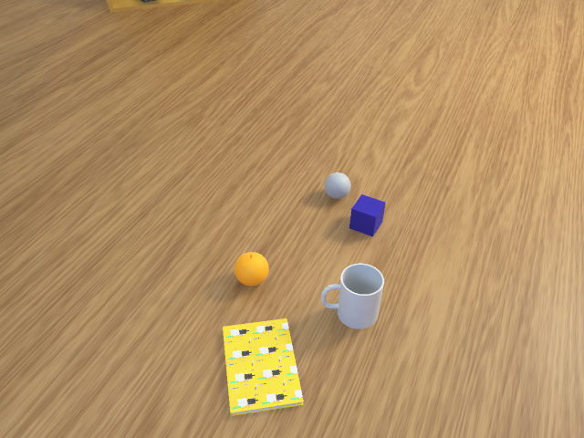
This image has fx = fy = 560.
> How far back from the lens is the mug @ <355, 304>?
a: 1.061 metres
b: 2.989 metres
c: 1.781 metres
d: 0.632 metres
a
> How far back from the lens is the cube @ <367, 215>?
a: 0.494 metres
b: 0.307 metres
c: 1.279 metres
d: 0.795 metres
c
> How far back from the lens is the book @ <261, 367>?
a: 1.574 metres
b: 1.026 metres
b
> How far back from the lens is the ball @ <337, 185>?
a: 1.368 metres
b: 0.944 metres
c: 0.651 metres
a
> How far back from the lens is the spot at pixel <265, 395>?
a: 0.235 metres
b: 0.983 metres
c: 0.480 metres
b
> How far back from the lens is the spot at pixel <283, 354>?
a: 0.528 metres
b: 1.047 metres
b
> need distance the mug @ <355, 304> to the book @ <261, 367>
a: 0.296 metres
b: 0.211 metres
b
